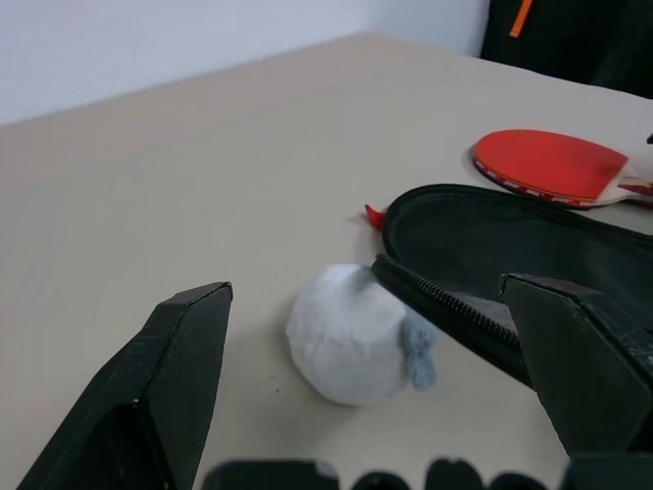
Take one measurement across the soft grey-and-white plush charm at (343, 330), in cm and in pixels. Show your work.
Real size: about 6.4 cm
Edges: (301, 293), (407, 386)
Apparent size = sqrt((407 - 301)^2 + (386 - 293)^2) = 141 px
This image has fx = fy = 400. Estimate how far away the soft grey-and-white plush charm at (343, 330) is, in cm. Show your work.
Depth = focal length * real size / apparent size = 400 * 6.4 / 141 = 18.2 cm
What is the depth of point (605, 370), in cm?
6.7
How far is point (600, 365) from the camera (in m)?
0.068
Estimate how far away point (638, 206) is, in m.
0.359
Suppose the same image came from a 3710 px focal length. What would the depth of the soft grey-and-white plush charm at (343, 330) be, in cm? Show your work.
Depth = focal length * real size / apparent size = 3710 * 6.4 / 141 = 168.4 cm
